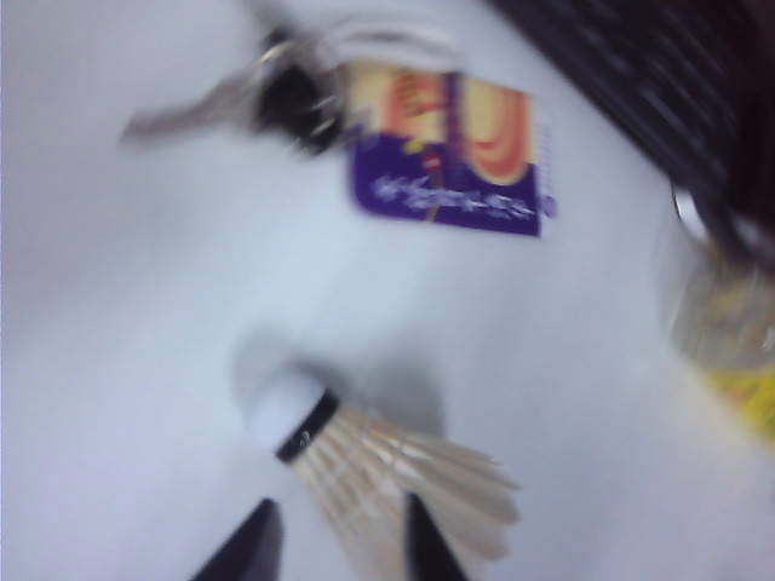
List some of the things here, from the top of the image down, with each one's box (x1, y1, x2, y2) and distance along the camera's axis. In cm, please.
black keyboard: [493, 0, 753, 200], 28.3 cm
purple and orange card: [348, 62, 557, 237], 23.0 cm
white feather shuttlecock: [247, 367, 518, 581], 15.7 cm

